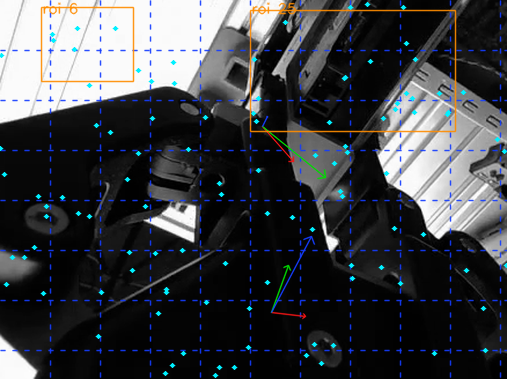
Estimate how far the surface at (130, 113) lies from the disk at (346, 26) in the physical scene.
about 2.7 in
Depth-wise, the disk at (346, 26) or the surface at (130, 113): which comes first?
the surface at (130, 113)
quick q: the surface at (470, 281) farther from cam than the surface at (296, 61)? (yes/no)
no
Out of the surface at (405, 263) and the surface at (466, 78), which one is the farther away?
the surface at (466, 78)
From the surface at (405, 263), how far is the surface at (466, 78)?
about 9.8 in
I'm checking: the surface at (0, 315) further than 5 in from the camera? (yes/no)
no
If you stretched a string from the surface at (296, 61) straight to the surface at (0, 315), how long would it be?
about 4.7 in
